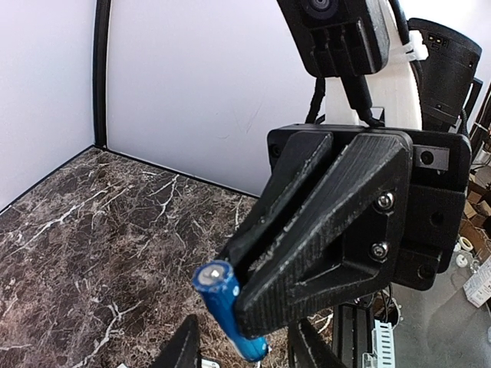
**Question:** I need the offset from my fingertips to the blue battery along my own left/right, up/down and forward/back axes. [mm]
**Answer:** 8 left; 42 up; 18 back

**Question:** Need to align with the small screw located at (x=386, y=199): what's my horizontal and vertical correction? [mm]
**Answer:** 50 right; 48 up

**Question:** Looking down the gripper's axis, how far ahead of the tips is the small screw located at (x=386, y=199)? [mm]
**Answer:** 12

